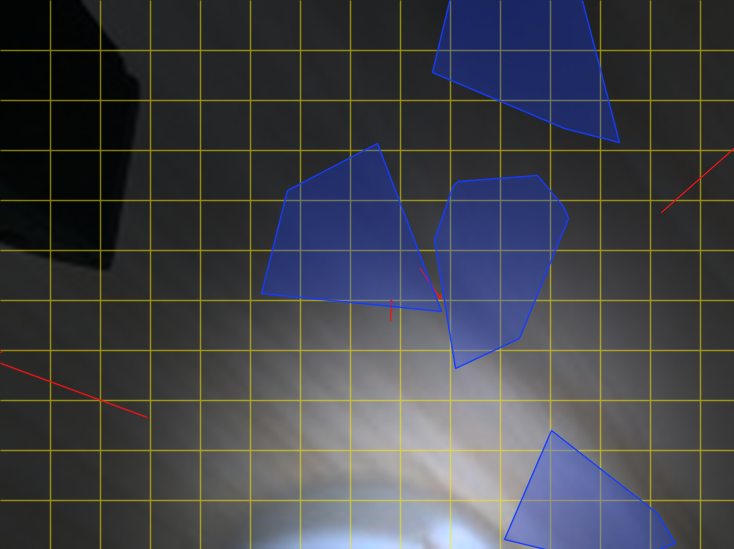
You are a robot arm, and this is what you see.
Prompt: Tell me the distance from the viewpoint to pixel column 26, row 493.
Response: Maybe 0.206 m.

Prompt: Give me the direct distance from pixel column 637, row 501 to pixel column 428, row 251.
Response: Somewhere around 0.068 m.

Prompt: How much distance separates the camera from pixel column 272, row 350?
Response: Its depth is about 0.176 m.

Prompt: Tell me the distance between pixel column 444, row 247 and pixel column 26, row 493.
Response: 0.110 m or so.

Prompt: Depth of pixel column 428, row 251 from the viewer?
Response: Around 0.160 m.

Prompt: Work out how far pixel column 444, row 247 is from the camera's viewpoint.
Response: Estimated at 0.160 m.

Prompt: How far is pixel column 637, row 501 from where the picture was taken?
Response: The camera is 0.174 m from pixel column 637, row 501.

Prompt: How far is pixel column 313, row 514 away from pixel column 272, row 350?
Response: 0.035 m or so.

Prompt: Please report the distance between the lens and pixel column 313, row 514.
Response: 0.182 m, roughly.

